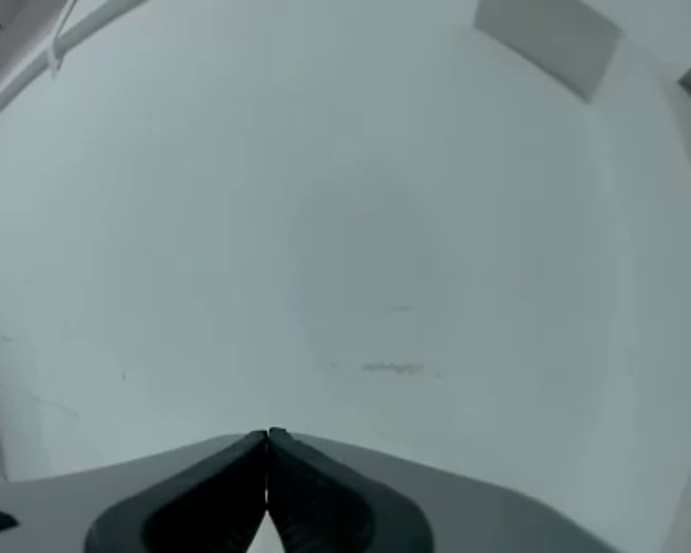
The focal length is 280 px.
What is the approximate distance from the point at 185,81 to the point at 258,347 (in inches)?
21.47

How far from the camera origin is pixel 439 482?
32.7 cm

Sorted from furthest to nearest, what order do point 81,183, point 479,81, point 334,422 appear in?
point 81,183, point 479,81, point 334,422

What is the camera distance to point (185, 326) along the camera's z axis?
15.47 inches

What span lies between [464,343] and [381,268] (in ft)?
0.47

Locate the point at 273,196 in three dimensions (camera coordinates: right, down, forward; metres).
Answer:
(-0.103, -0.120, 0.406)

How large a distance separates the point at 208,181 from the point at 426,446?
20.22 inches

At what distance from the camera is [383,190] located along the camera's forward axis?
1.287 feet

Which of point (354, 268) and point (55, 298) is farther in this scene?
point (55, 298)

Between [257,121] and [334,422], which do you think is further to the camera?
[257,121]

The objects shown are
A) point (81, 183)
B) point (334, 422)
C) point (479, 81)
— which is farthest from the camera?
point (81, 183)

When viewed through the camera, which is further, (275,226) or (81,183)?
(81,183)

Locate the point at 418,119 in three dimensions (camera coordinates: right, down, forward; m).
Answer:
(0.115, -0.228, 0.400)

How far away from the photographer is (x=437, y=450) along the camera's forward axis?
0.34 meters

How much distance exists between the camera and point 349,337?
37.3 centimetres

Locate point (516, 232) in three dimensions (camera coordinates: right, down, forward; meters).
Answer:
(0.230, -0.059, 0.370)

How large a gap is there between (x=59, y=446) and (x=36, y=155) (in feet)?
2.77

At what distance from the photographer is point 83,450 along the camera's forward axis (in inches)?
14.68

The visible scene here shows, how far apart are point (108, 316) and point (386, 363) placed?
1.627ft

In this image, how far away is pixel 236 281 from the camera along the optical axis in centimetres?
39.5

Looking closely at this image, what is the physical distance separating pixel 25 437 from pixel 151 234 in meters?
0.72

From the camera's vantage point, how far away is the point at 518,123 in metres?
0.39

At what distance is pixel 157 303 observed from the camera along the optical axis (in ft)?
1.32
